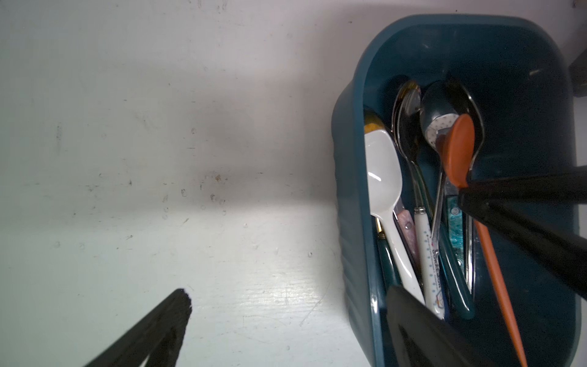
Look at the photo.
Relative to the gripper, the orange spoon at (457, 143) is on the right.
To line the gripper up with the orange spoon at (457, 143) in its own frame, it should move 121 mm right and 44 mm up.
